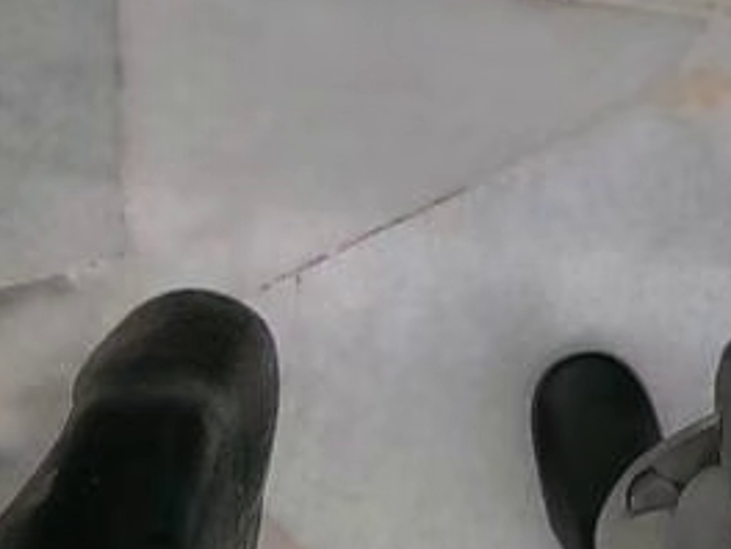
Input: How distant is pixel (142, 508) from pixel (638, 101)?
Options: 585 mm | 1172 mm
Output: 585 mm
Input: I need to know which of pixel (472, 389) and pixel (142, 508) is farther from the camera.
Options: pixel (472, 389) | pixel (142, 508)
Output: pixel (472, 389)
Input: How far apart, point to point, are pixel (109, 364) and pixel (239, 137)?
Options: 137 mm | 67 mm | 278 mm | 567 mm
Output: 567 mm
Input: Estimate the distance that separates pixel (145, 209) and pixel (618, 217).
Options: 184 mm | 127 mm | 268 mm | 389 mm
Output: 268 mm
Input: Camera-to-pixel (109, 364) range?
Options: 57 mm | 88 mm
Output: 88 mm
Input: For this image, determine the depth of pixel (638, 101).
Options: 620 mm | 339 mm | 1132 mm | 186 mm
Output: 620 mm
